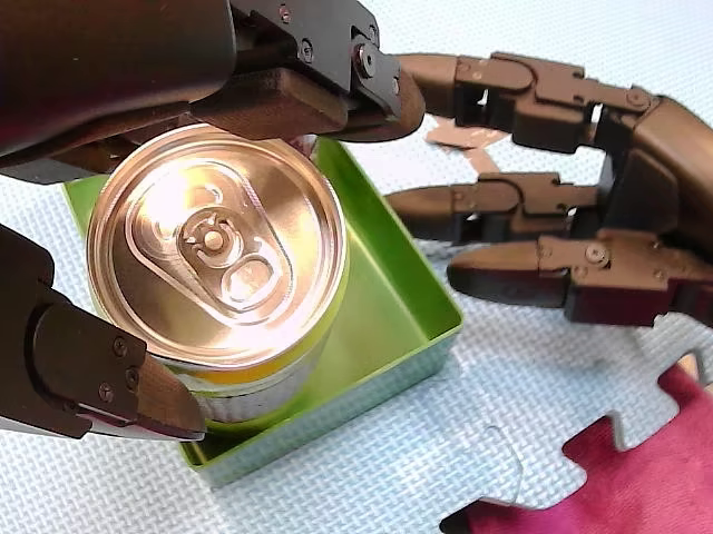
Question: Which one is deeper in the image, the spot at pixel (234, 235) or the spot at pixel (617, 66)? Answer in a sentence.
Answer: It would be the spot at pixel (617, 66).

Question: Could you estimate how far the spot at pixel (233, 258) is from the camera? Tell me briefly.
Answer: Approximately 18.8 centimetres.

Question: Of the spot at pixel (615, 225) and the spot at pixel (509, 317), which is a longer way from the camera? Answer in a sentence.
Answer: The spot at pixel (509, 317) is further away.

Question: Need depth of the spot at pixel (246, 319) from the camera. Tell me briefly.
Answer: Roughly 18.4 centimetres.

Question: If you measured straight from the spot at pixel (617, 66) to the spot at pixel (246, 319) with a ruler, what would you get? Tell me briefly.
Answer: Straight line: 32.2 centimetres.

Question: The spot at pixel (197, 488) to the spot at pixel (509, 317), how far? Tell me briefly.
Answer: About 14.6 centimetres, straight-line.

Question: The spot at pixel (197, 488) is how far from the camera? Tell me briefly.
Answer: 27.8 centimetres from the camera.

